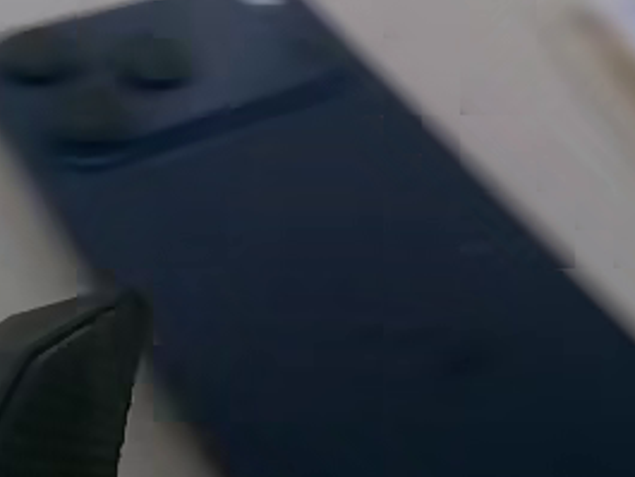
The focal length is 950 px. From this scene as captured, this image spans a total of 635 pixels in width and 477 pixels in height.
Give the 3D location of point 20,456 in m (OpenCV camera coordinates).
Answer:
(-0.022, 0.016, 0.072)

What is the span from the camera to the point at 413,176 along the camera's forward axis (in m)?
0.18

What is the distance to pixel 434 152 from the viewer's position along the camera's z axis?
0.616 feet

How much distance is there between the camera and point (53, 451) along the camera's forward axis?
78 mm

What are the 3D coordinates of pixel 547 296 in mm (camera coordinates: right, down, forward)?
(41, 10, 165)

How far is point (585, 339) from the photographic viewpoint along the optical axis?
0.16 meters

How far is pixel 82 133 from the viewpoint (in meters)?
0.17

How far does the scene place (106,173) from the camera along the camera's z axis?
0.553 feet

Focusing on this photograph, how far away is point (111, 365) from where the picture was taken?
93 millimetres

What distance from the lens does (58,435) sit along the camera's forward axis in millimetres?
79

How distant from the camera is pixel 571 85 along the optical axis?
0.22 meters
